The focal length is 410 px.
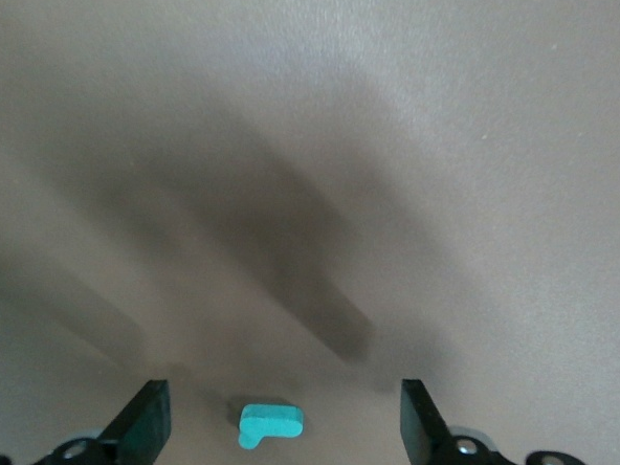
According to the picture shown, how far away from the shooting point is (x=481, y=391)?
0.166 metres

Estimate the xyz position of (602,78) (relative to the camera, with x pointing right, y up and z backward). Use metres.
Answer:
(0.094, 0.049, -0.129)

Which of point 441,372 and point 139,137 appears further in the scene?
point 441,372

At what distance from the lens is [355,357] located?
0.527 ft

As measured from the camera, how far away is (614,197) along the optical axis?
141mm

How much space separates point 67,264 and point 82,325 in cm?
2.5

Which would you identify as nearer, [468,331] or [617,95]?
[617,95]

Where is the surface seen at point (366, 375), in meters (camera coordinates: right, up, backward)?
(0.023, -0.058, -0.163)

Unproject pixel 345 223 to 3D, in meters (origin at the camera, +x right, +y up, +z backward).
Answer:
(0.012, 0.003, -0.143)

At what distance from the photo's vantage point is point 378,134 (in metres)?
0.134

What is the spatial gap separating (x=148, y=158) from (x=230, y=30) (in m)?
0.049

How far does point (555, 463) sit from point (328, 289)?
83 millimetres

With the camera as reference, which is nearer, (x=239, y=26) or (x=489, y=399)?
(x=239, y=26)

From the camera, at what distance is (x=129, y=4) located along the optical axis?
0.121m

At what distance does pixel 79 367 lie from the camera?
0.160m

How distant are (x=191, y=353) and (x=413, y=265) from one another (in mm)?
92

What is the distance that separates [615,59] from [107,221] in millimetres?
175

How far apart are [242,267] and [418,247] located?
0.210ft

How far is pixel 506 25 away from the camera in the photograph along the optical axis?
12.4cm

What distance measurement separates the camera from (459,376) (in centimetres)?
16.4

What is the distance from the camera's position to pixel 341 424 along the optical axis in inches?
6.72
